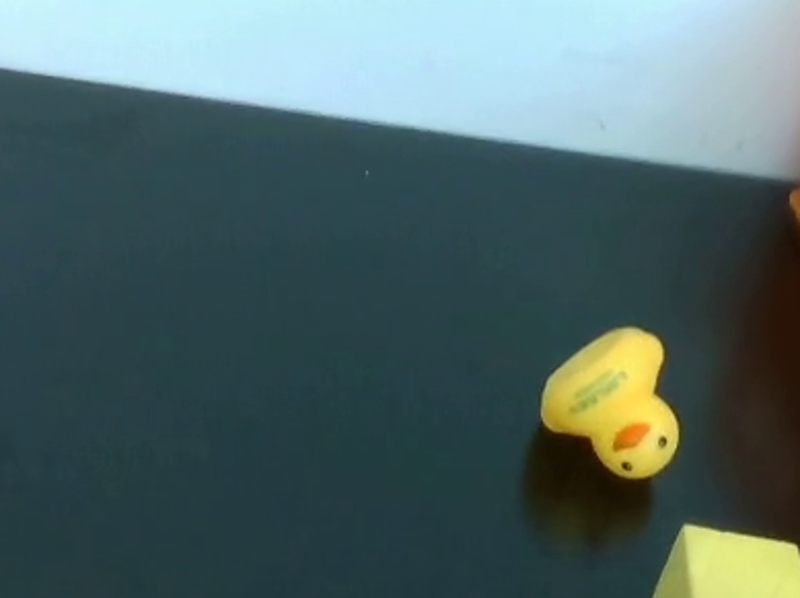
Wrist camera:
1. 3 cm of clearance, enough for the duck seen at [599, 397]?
No.
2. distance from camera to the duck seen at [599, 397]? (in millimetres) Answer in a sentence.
Seen from the camera, the duck seen at [599, 397] lies at a depth of 424 mm.
